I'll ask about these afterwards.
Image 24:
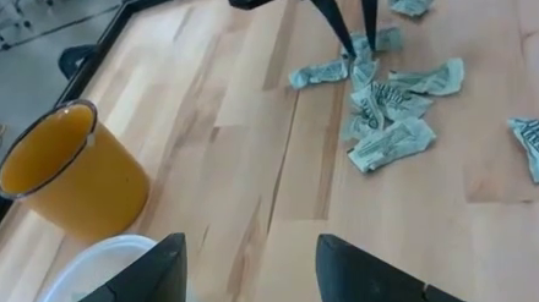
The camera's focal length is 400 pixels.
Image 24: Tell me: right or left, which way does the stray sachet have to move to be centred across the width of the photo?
left
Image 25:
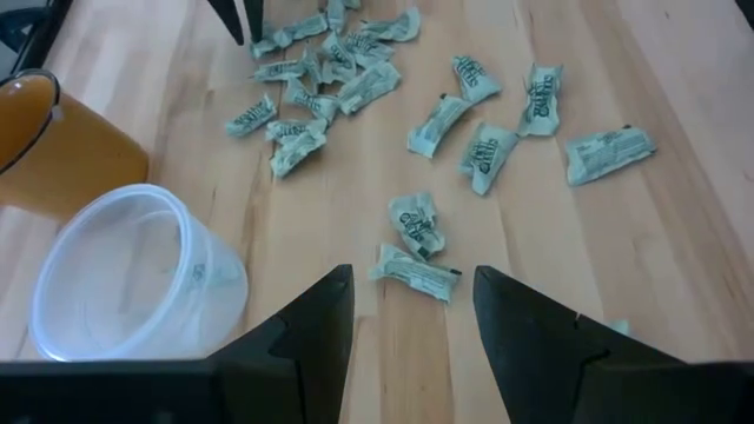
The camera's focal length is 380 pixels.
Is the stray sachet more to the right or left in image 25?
right
